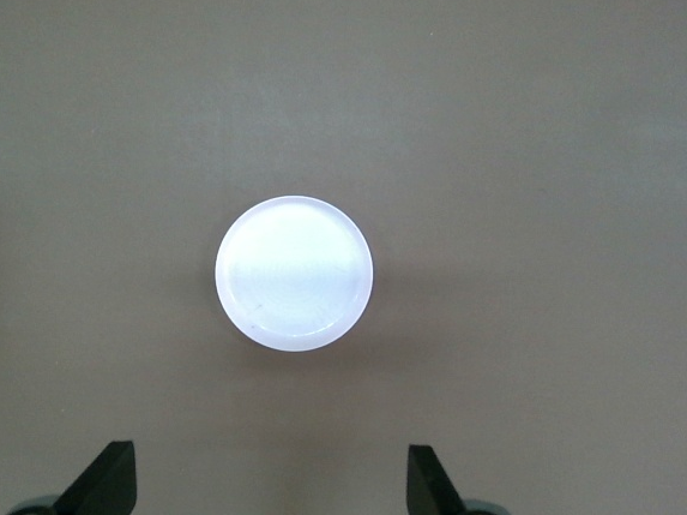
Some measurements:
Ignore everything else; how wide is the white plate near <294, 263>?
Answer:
18.3 cm or so.
